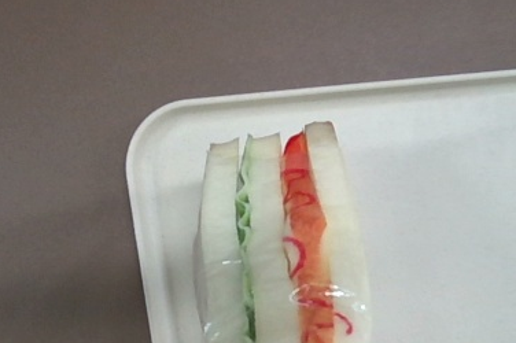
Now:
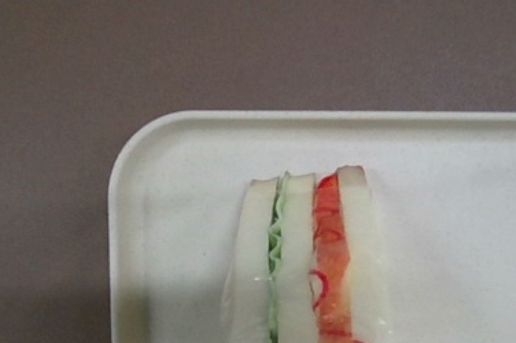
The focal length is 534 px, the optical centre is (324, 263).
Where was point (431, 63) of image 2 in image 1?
[373, 41]
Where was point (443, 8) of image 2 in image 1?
out of view
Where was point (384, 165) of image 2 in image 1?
[344, 128]
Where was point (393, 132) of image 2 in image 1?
[348, 100]
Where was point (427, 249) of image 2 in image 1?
[385, 191]
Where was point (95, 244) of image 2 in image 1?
[117, 218]
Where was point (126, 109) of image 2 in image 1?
[128, 103]
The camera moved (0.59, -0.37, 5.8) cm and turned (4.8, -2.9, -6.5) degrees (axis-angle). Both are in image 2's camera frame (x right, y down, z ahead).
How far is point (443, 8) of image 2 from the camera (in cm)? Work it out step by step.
Match in image 1: out of view, so can't triangulate
Depth ≈ 22.1 cm
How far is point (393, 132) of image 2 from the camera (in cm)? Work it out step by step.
Match in image 1: (348, 100)
Lens distortion: small
With the camera's turn undone = (348, 100) rotated by (-4.8, 2.9, 6.5) degrees = (390, 152)
Shift in y = 152 − 132 = 20 px
Pixels from centre = 152 − 263 = -111 px
Depth = (focal length × move down − pixels from centre × move ahead) / shift = (534 × (-0.37) − (-111) × 5.8) / 20 = (-197.58 − (-643.8)) / 20 = 446.22 / 20 = 22.3 cm
